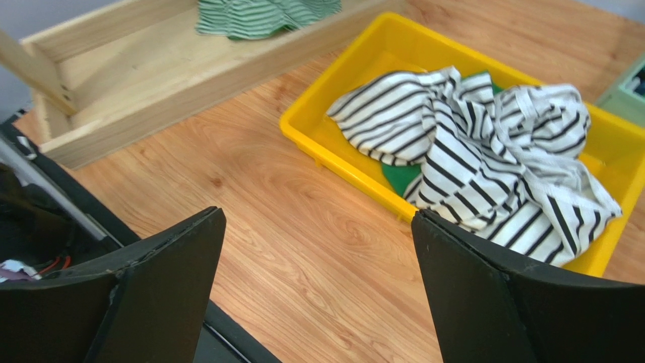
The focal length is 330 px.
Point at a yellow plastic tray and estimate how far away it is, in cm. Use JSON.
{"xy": [340, 68], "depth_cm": 44.0}
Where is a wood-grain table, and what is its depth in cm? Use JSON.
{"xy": [303, 249], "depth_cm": 40.1}
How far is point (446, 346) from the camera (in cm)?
11.0
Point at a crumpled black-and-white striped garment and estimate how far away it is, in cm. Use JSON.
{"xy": [469, 143], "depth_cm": 33.5}
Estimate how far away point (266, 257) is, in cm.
40.0
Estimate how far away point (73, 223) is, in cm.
42.3
